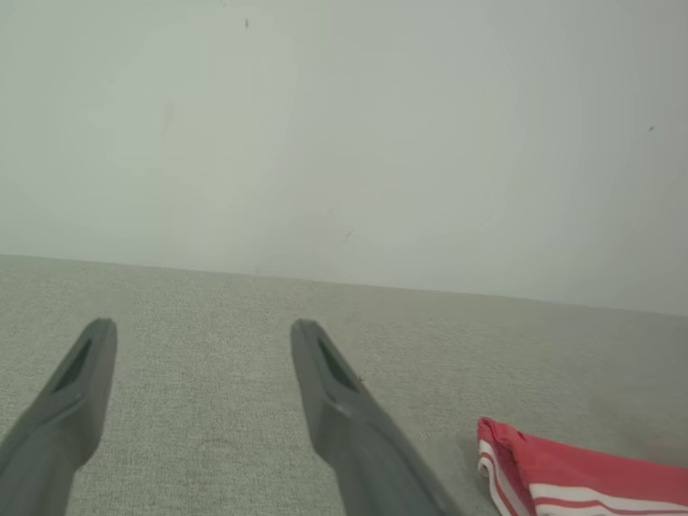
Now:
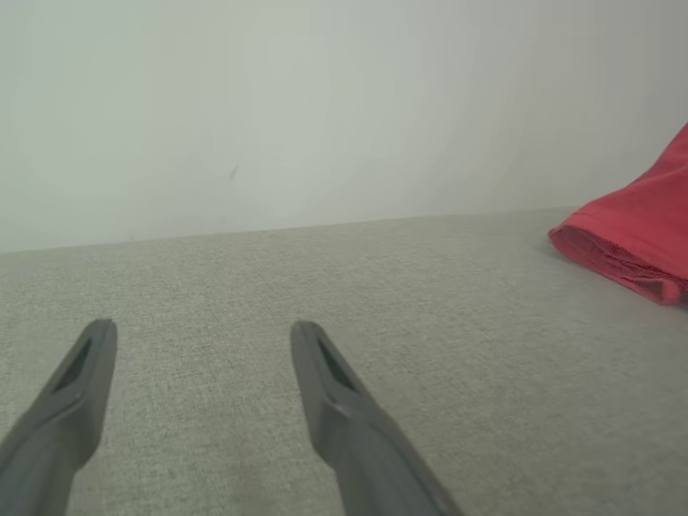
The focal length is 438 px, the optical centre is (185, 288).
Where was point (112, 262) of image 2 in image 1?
[264, 289]
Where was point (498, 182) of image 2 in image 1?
[584, 279]
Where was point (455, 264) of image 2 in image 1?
[510, 336]
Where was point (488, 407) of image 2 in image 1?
[499, 417]
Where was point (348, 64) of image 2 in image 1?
[459, 165]
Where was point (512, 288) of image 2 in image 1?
[547, 359]
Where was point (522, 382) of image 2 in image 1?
[528, 411]
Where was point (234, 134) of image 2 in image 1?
[354, 206]
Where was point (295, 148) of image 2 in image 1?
[402, 224]
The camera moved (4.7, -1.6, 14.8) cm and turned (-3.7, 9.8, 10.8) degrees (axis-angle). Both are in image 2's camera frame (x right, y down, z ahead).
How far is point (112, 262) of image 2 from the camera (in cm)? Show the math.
In image 1: (264, 289)
Lens distortion: small
With the camera's turn undone = (264, 289) rotated by (3.7, -9.8, -10.8) degrees = (185, 253)
Shift in x = 185 - 112 = 73 px
Pixels from centre = 185 - 185 = 0 px
Depth = (focal length * move right - pixels from centre * move ahead) / shift = (438 * 4.7 - 0 * 14.8) / 73 = (2058.6 - 0) / 73 = 2058.6 / 73 = 28.2 cm
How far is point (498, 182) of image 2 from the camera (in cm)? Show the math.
In image 1: (584, 279)
Lens distortion: too large to triangulate
Depth ~ 59.4 cm
